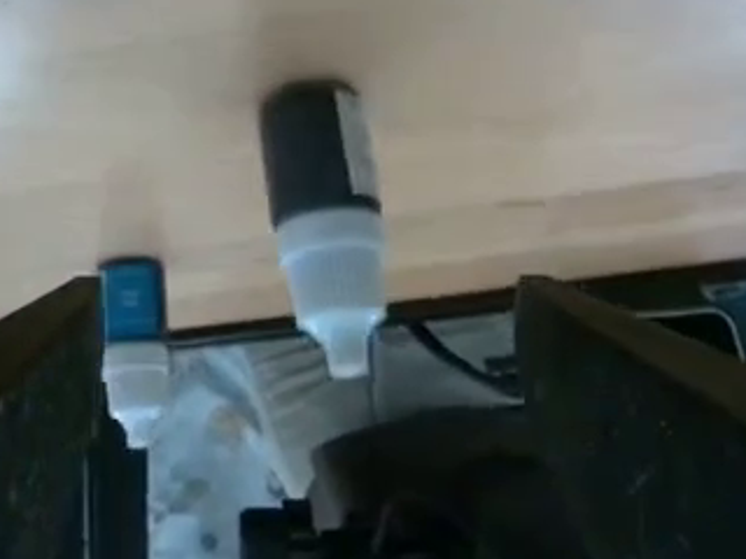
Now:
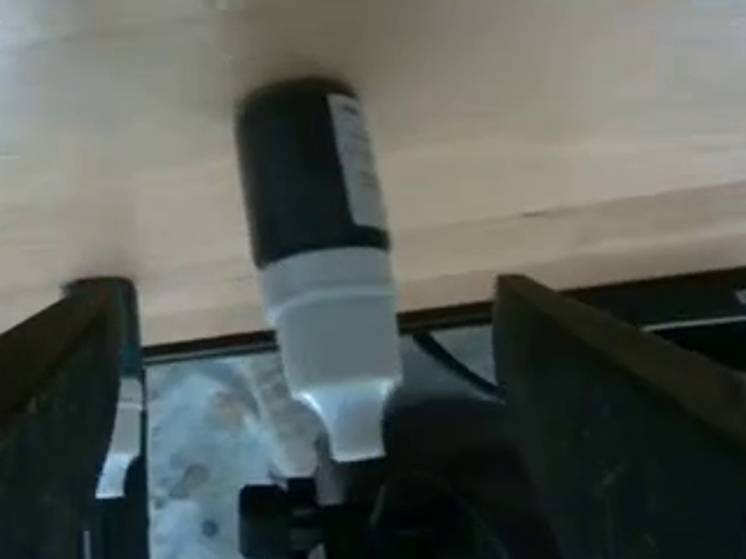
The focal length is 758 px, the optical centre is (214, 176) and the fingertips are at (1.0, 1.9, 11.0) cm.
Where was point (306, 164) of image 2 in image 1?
[314, 143]
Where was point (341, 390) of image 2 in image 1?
[337, 315]
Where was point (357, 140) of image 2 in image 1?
[358, 128]
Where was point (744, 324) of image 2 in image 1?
[711, 317]
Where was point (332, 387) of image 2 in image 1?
[330, 313]
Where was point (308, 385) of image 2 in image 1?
[313, 314]
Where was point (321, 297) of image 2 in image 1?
[325, 247]
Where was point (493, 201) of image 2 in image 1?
[476, 188]
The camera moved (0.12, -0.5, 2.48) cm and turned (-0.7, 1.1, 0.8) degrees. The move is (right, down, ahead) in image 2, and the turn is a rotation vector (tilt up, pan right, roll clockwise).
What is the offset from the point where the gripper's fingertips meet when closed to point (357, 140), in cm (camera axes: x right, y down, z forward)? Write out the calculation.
In image 1: (358, 128)
Lens distortion: small
With the camera's turn undone = (358, 128) rotated by (0.7, -1.1, -0.8) degrees = (342, 117)
Shift in y = 117 - 140 = -23 px
Pixels from centre = 117 - 176 = -59 px
Depth = (focal length × move down - pixels from centre × move ahead) / shift = (758 × (-0.5) - (-59) × 2.48) / (-23) = (-379 - (-146.32)) / (-23) = -232.68 / (-23) = 10.1 cm
Right of the camera = (x - centre x) × depth / focal length = (357 - 214) × 10.1 / 758 = 1.9 cm
Down from the camera = (y - centre y) × depth / focal length = (140 - 176) × 10.1 / 758 = -0.5 cm
Offset = (right, down, depth) - fingertips = (1.9, -0.5, 10.1) - (1.0, 1.9, 11.0) = (0.9, -2.4, -0.9) cm
Between the fingers? no
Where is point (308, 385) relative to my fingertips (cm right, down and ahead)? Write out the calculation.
In image 1: (313, 314)
Lens distortion: small
With the camera's turn undone = (313, 314) rotated by (0.7, -1.1, -0.8) degrees = (300, 303)
Shift in y = 303 - 385 = -82 px
Pixels from centre = 303 - 176 = 127 px
Depth = (focal length × move down - pixels from centre × move ahead) / shift = (758 × (-0.5) - 127 × 2.48) / (-82) = (-379 - 314.96) / (-82) = -693.96 / (-82) = 8.5 cm
Right of the camera = (x - centre x) × depth / focal length = (308 - 214) × 8.5 / 758 = 1.1 cm
Down from the camera = (y - centre y) × depth / focal length = (385 - 176) × 8.5 / 758 = 2.3 cm
Offset = (right, down, depth) - fingertips = (1.1, 2.3, 8.5) - (1.0, 1.9, 11.0) = (0.1, 0.4, -2.5) cm
Between the fingers? yes
